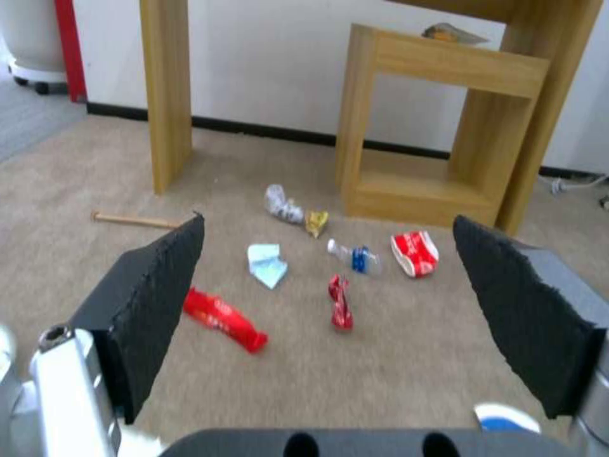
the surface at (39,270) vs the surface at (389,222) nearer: the surface at (39,270)
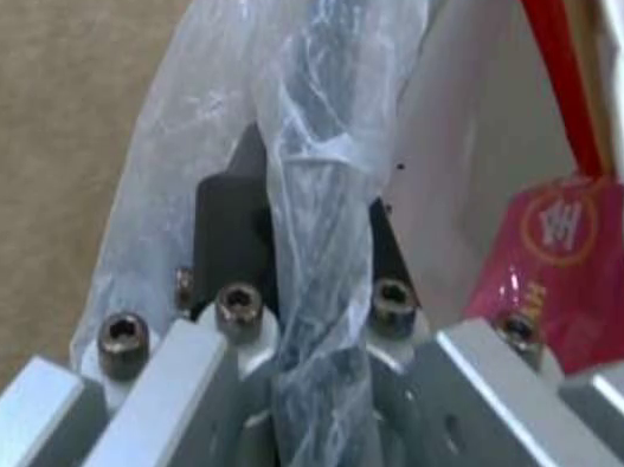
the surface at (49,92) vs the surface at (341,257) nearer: the surface at (341,257)
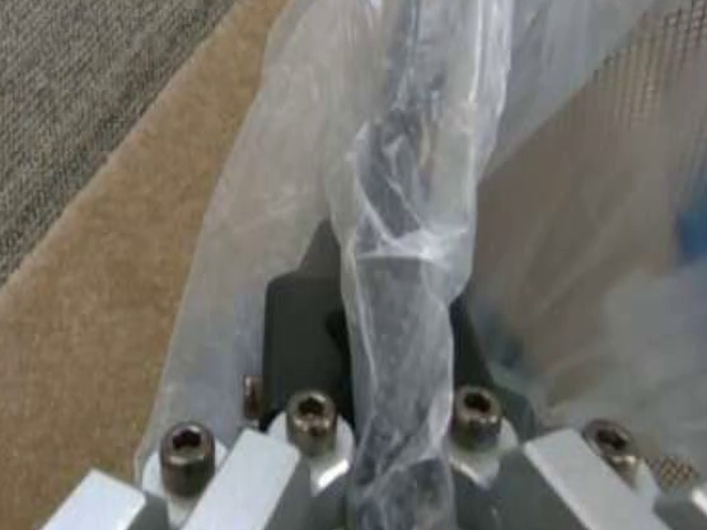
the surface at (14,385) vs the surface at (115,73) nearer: the surface at (14,385)
